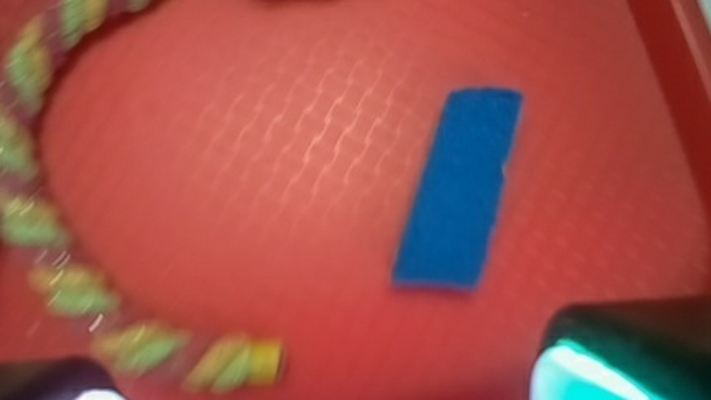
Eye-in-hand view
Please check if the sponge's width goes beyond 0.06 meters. no
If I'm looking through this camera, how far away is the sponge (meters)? 0.180 meters
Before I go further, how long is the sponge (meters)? 0.070 meters
